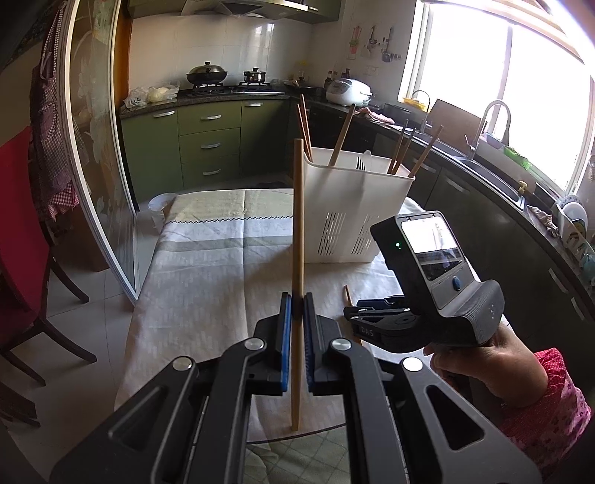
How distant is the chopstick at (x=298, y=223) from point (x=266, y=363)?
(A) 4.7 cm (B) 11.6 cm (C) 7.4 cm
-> (C) 7.4 cm
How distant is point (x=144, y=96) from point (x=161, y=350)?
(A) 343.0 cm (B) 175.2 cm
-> (B) 175.2 cm
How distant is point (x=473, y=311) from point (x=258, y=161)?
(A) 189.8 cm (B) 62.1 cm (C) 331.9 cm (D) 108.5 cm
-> (A) 189.8 cm
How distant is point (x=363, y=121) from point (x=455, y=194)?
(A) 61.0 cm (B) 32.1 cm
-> (A) 61.0 cm
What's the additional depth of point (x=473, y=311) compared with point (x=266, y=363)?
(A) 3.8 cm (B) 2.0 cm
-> (A) 3.8 cm
